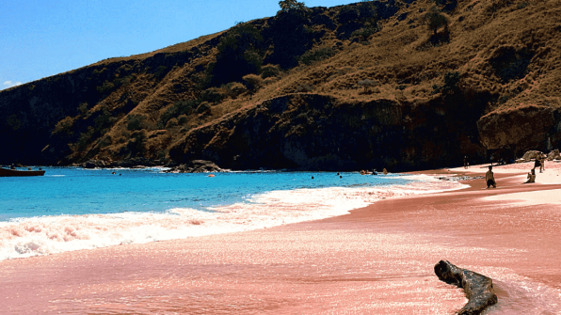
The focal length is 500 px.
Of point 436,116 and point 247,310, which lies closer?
point 247,310

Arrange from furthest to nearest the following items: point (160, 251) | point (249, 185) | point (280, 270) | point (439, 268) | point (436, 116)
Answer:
point (436, 116)
point (249, 185)
point (160, 251)
point (280, 270)
point (439, 268)

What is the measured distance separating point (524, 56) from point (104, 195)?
6078cm

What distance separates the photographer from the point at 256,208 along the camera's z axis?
1910cm

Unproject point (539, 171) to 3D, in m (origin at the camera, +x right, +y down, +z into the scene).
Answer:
(21.00, 1.14, 39.24)

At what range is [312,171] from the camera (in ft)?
258

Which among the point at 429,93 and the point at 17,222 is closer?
the point at 17,222

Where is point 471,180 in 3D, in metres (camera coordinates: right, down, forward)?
(15.02, 1.78, 38.47)

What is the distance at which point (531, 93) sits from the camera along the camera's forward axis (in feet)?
207

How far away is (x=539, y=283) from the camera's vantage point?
19.3 feet

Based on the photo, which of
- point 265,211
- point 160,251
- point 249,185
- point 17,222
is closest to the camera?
point 160,251

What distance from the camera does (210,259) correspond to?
8745 millimetres

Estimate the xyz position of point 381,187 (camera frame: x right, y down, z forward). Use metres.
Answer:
(6.82, 2.03, 33.13)

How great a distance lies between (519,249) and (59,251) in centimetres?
886

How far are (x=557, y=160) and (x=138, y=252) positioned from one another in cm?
5401

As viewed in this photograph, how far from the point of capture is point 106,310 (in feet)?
18.3

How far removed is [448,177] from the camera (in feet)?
153

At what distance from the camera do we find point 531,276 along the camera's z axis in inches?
247

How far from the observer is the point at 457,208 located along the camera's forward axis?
654 inches

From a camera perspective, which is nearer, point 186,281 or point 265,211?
point 186,281

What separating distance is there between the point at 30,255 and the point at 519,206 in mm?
13855

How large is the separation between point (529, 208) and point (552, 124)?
50.2 m

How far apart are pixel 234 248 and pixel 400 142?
65.6 m
